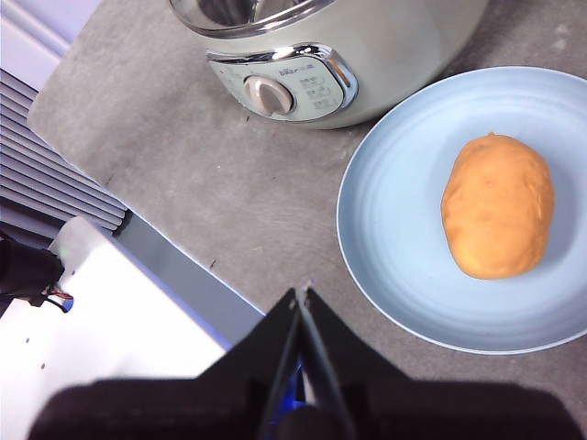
Input: Taking the potato as the fixed target, in which direction, right or left, must the lid travel within the frame?
1) left
2) right
Output: 2
Input: Which way, up or down in the image, would the potato have to slide to end up at the lid?
1) down
2) up
Output: 2
Input: To sit in the horizontal centre of the image, should the plate @ (398,258) move right or left?
1) left
2) right
Output: 1
Input: Judging by the image, which way, down or up, should the plate @ (398,258) go to reach the lid?
1) up
2) down
Output: 1
